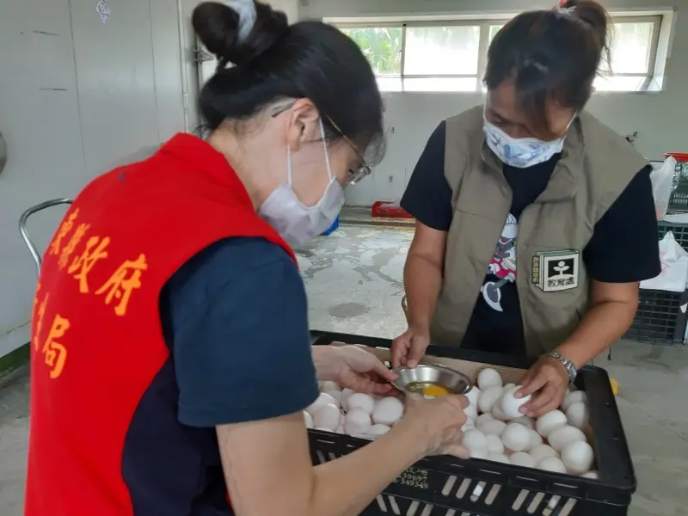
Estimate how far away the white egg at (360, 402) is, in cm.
111.4
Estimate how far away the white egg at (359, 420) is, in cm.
105.9
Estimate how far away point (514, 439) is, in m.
1.041
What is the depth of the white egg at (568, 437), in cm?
98.8
